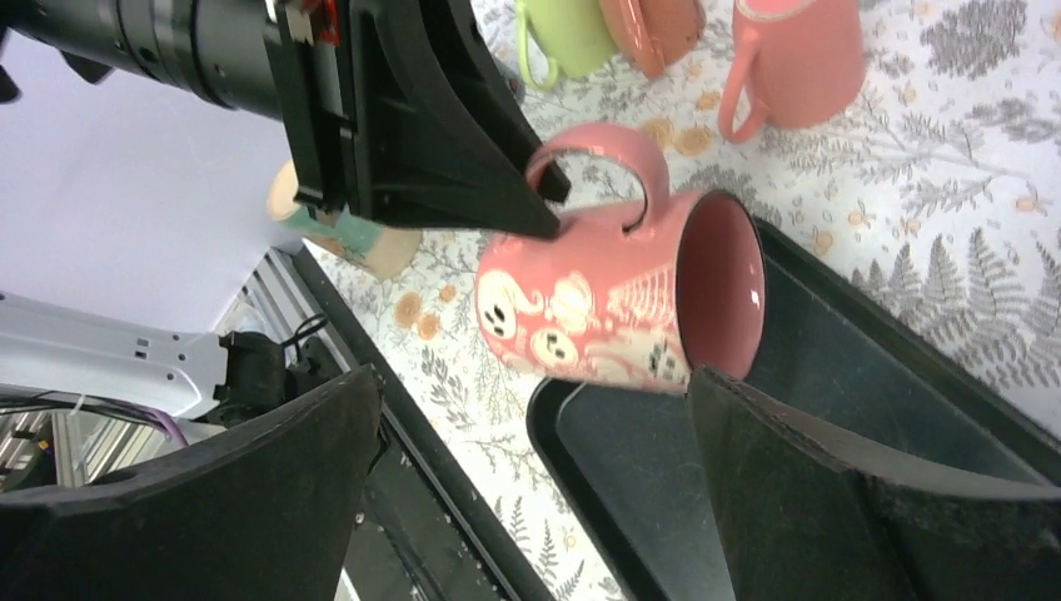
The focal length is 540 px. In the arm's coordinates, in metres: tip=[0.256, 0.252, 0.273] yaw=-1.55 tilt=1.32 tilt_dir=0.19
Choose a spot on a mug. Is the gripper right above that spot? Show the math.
Mug: at (602, 313)
Where the gripper would land: (753, 465)
Offset right in the picture: about -0.007 m
Offset up in the picture: about 0.039 m
Picture right, in the arm's axes = (cos(yaw), sin(yaw)) = (cos(-1.55), sin(-1.55)) = (0.021, -1.000)
Picture up, in the arm's axes = (-sin(yaw), cos(yaw)) = (1.000, 0.021)
Move = offset right * picture right + offset up * picture up = -0.007 * (0.021, -1.000) + 0.039 * (1.000, 0.021) = (0.039, 0.008) m
New position = tip + move = (0.256, 0.252) + (0.039, 0.008) = (0.295, 0.260) m
Distance to move = sqrt(0.039^2 + 0.008^2) = 0.040 m
Lined up (within 0.02 m)? 0.040 >= 0.02, so no
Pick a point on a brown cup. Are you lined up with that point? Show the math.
Brown cup: at (652, 25)
Where the gripper would land: (753, 465)
Offset right in the picture: about -0.017 m
Offset up in the picture: about 0.354 m
Picture right, in the arm's axes = (cos(yaw), sin(yaw)) = (cos(-1.55), sin(-1.55)) = (0.021, -1.000)
Picture up, in the arm's axes = (-sin(yaw), cos(yaw)) = (1.000, 0.021)
Move = offset right * picture right + offset up * picture up = -0.017 * (0.021, -1.000) + 0.354 * (1.000, 0.021) = (0.354, 0.024) m
New position = tip + move = (0.256, 0.252) + (0.354, 0.024) = (0.610, 0.276) m
Distance to move = sqrt(0.354^2 + 0.024^2) = 0.355 m
Lined up (within 0.02 m)? 0.355 >= 0.02, so no
